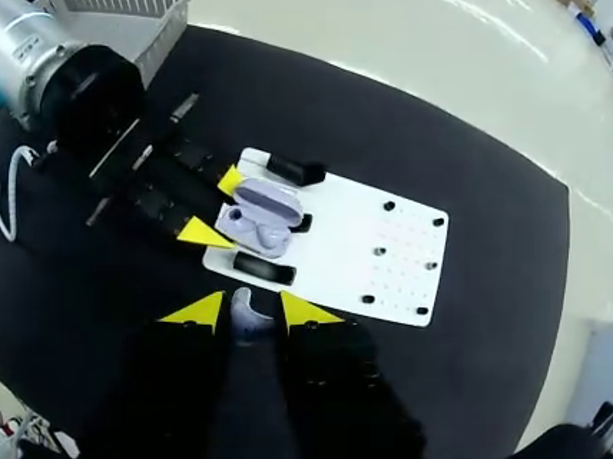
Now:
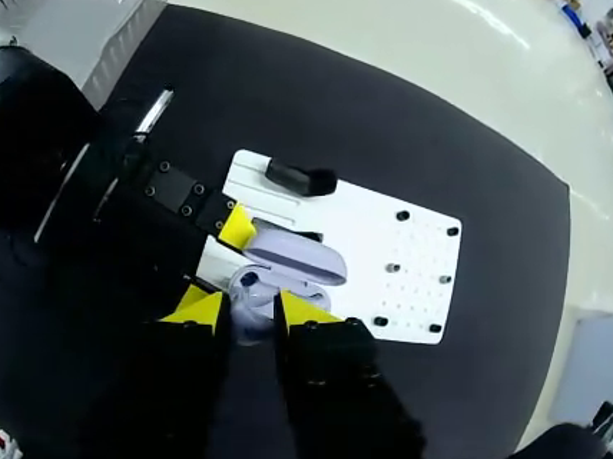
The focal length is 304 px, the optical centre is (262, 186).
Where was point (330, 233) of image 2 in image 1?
[318, 215]
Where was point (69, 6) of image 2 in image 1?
[101, 24]
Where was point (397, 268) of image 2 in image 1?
[383, 251]
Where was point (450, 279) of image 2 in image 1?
[436, 266]
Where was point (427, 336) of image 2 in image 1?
[414, 318]
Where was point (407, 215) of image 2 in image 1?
[393, 205]
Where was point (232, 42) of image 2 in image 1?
[243, 58]
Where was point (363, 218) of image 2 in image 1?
[351, 205]
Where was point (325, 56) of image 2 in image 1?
[324, 69]
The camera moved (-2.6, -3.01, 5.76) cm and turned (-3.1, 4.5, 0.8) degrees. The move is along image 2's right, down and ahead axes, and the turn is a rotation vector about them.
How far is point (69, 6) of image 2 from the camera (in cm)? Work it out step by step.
Same point in image 1: (101, 24)
Lens distortion: too large to triangulate
Depth by eye: about 36.1 cm
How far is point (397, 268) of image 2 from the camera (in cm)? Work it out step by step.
Same point in image 1: (383, 251)
Lens distortion: too large to triangulate
Depth by eye: about 29.9 cm
